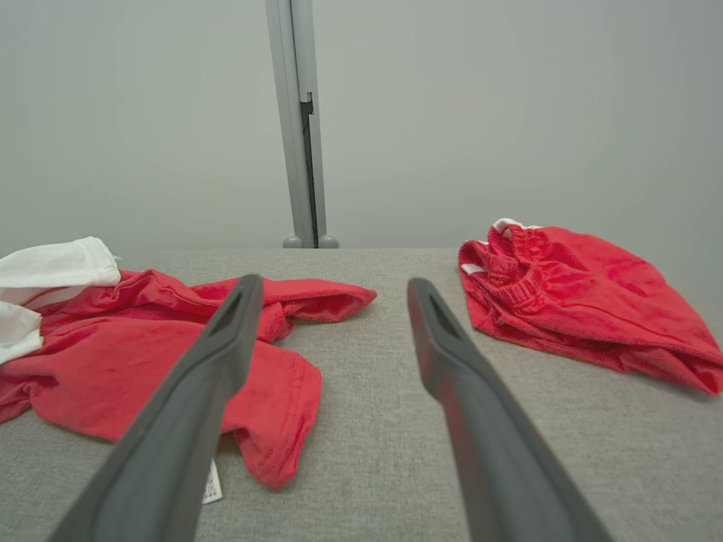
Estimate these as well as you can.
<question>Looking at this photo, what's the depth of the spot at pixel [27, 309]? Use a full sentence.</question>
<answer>The photo places the spot at pixel [27, 309] at a depth of 9.5 inches.</answer>
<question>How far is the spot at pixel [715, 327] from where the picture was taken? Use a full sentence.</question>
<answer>The spot at pixel [715, 327] sits 11.7 inches from the camera.</answer>
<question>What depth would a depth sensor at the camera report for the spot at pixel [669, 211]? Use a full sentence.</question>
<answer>Relative to the camera, the spot at pixel [669, 211] sits at a depth of 25.9 inches.</answer>
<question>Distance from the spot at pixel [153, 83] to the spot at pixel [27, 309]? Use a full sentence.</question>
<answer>The straight-line distance between the spot at pixel [27, 309] and the spot at pixel [153, 83] is 19.4 inches.</answer>
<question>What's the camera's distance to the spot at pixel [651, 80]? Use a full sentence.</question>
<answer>The spot at pixel [651, 80] is at a depth of 22.0 inches.</answer>
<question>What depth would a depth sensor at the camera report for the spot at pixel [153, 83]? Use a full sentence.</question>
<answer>The spot at pixel [153, 83] has a depth from the camera of 22.8 inches.</answer>
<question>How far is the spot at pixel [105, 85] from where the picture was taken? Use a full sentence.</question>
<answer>The estimated depth of the spot at pixel [105, 85] from the camera is 22.9 inches.</answer>
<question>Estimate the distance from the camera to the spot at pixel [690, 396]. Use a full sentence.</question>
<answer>Looking through the camera, the spot at pixel [690, 396] is about 9.1 inches away.</answer>
